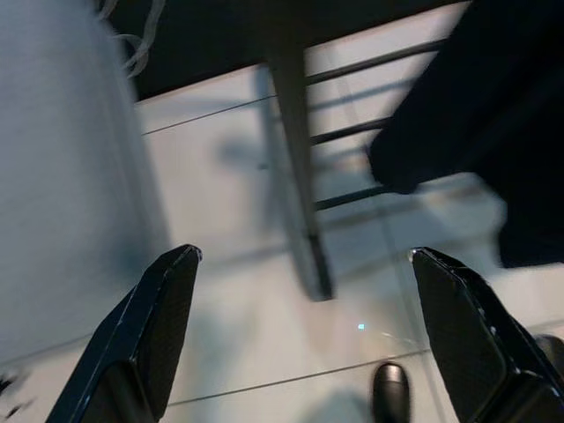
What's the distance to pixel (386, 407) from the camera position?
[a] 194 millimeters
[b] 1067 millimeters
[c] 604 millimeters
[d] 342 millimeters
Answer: [c]
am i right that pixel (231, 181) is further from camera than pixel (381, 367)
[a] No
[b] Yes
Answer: [b]
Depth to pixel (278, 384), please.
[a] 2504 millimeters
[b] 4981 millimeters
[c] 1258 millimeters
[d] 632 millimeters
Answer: [d]
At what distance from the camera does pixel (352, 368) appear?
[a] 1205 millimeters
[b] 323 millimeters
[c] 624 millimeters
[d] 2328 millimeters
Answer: [c]
